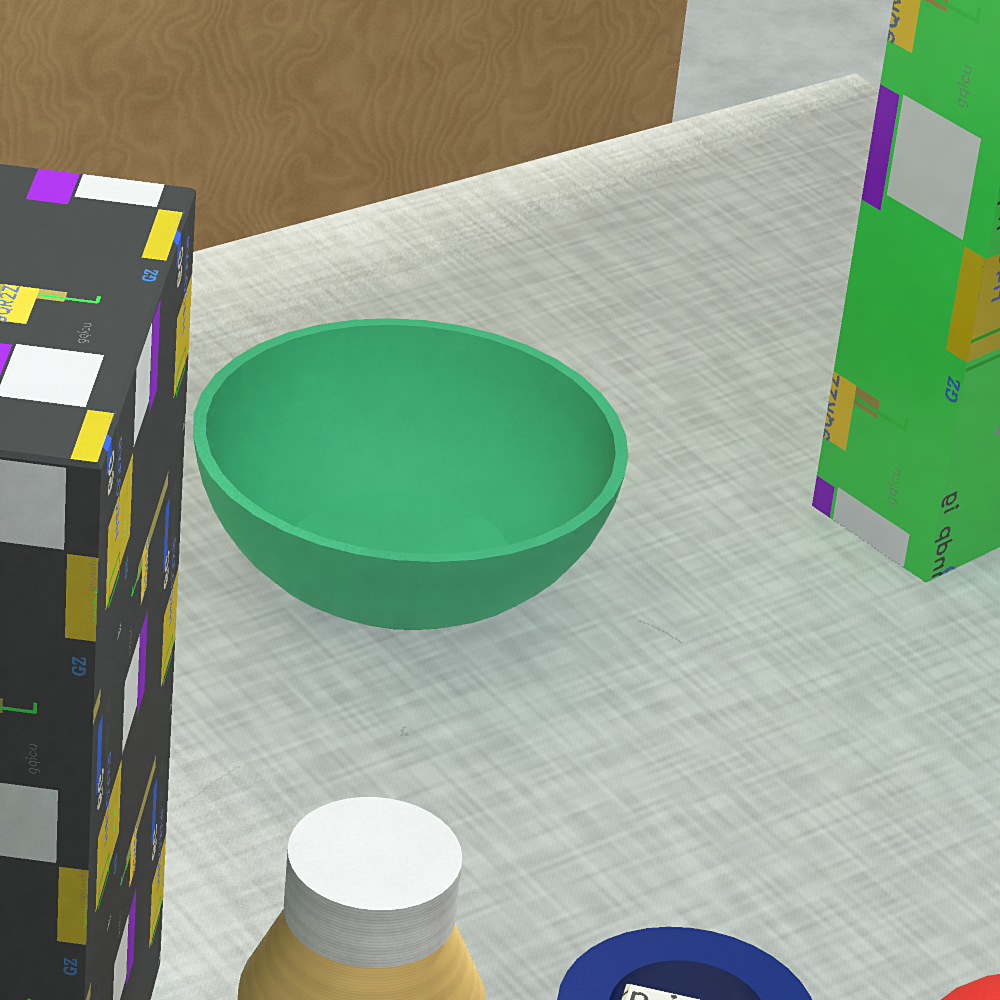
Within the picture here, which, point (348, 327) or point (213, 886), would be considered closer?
point (213, 886)

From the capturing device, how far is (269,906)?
2.606 ft

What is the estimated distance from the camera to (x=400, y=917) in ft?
2.08

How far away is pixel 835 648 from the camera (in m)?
0.89

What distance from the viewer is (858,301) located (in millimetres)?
897

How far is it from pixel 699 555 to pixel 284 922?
28.2 cm

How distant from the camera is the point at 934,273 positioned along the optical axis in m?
0.87

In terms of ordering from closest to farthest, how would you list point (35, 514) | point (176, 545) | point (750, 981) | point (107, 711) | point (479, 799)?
point (35, 514)
point (107, 711)
point (176, 545)
point (750, 981)
point (479, 799)

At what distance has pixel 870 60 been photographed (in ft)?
9.65

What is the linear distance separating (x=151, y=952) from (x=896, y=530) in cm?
24.4

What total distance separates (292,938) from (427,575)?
20.0 centimetres

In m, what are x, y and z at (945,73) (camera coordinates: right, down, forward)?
(0.101, -0.096, 0.851)

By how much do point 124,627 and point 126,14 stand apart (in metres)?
0.46

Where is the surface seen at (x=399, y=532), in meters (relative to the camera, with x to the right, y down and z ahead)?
(-0.024, 0.008, 0.904)

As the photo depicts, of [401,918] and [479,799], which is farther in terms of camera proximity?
[479,799]

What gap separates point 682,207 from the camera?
1053mm

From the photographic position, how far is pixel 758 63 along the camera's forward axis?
2.92 m
